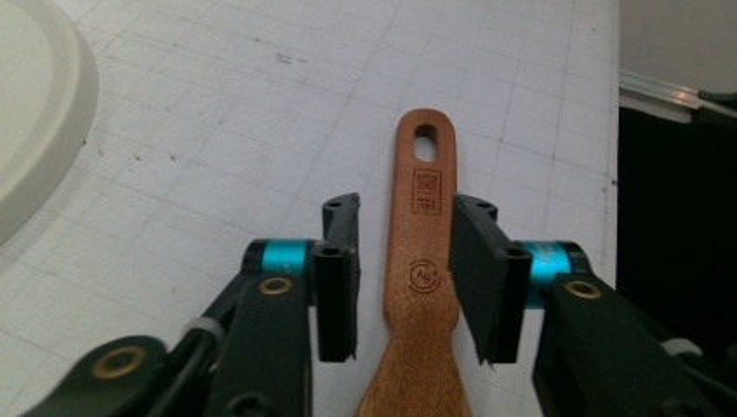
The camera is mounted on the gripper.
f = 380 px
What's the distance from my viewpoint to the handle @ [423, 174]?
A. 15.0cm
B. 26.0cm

A.

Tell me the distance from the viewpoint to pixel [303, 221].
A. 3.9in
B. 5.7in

B.

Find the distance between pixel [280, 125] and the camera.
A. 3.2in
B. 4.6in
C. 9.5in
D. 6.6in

D.

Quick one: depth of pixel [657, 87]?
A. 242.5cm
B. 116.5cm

B.

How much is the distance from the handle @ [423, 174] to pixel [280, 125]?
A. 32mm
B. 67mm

B.

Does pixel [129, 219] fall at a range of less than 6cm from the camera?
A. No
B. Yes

A.

